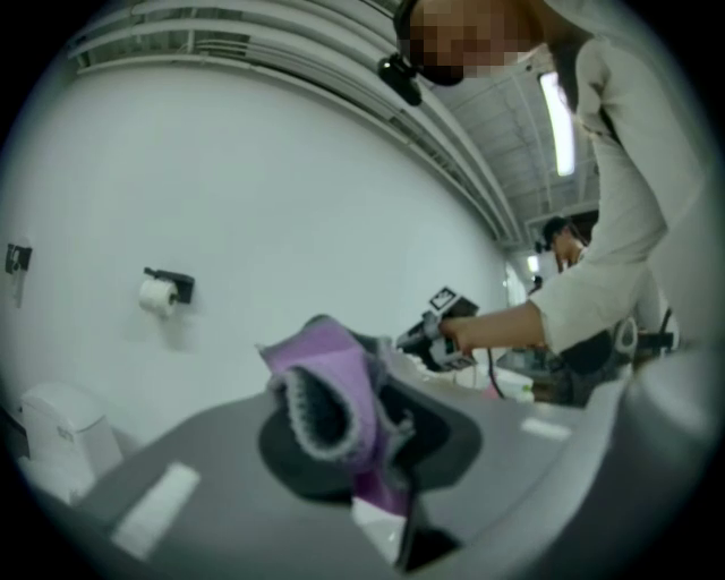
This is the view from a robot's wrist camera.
Could you estimate how far the point at (504, 224) is from the camera? Write numbers in words.
Answer:
Two hundred eleven centimetres
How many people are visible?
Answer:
Two
I need to know if the spot at (334, 394) is closer than 3 centimetres to the camera. (Y/N)
Answer:
N
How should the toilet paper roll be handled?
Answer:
Gently, with dry grippers
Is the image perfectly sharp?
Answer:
No, it's somewhat blurry
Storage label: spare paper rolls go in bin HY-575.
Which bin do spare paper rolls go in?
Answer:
Spare paper rolls go in bin HY-575.
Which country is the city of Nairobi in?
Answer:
Kenya
